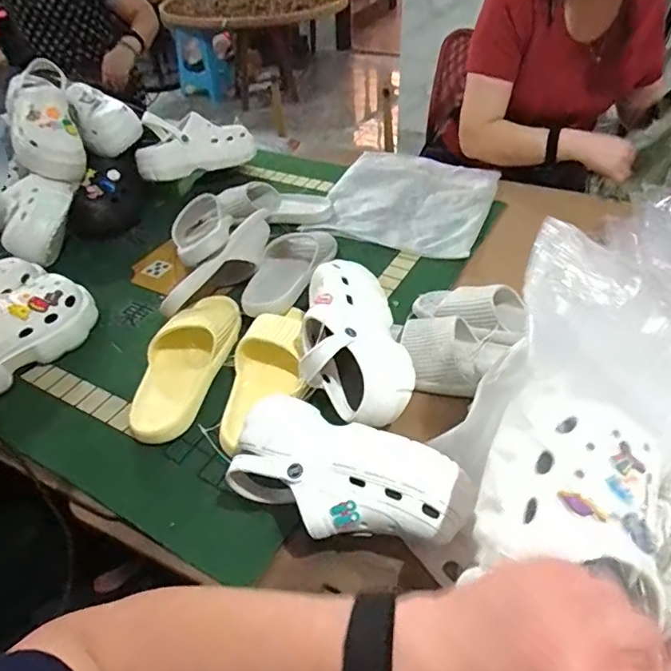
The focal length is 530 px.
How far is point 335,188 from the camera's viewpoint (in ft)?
3.53

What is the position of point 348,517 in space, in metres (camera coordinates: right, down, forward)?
(0.012, 0.171, 0.496)

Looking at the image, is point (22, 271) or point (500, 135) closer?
point (22, 271)

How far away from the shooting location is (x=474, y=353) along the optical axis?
708mm

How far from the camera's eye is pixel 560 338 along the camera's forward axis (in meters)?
0.45

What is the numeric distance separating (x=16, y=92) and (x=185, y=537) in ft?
2.85

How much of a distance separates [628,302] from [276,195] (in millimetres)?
711

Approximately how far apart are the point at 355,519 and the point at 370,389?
15.5 centimetres

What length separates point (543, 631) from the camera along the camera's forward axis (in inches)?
10.15

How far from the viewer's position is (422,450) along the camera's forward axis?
1.697 feet

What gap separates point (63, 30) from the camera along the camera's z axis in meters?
1.61

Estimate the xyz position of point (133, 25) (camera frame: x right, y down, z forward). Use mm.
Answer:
(-589, -907, 1574)

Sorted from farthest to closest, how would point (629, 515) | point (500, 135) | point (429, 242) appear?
point (500, 135), point (429, 242), point (629, 515)

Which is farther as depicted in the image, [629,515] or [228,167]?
[228,167]

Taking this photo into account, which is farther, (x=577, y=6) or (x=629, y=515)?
(x=577, y=6)

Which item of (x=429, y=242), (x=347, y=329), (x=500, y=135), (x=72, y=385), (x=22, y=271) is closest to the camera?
(x=347, y=329)

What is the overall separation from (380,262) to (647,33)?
0.71m

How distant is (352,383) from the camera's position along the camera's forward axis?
2.070 feet

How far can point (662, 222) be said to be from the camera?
80.2cm

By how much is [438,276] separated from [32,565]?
2.398 feet

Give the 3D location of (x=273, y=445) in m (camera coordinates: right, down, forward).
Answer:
(-0.062, 0.111, 0.536)

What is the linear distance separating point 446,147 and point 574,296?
935 millimetres

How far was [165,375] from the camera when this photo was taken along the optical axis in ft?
2.35
